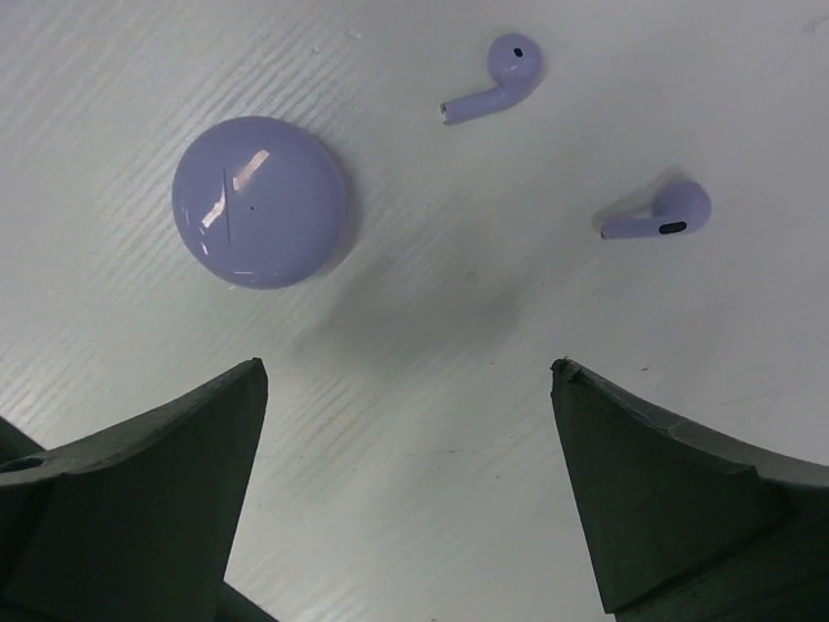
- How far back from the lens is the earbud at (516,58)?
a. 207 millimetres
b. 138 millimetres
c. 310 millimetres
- b
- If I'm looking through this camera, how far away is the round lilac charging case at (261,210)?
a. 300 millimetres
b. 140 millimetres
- b
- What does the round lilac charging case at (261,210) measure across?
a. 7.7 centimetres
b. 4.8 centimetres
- b
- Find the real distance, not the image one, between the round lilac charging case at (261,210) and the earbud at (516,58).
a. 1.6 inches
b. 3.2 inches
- b
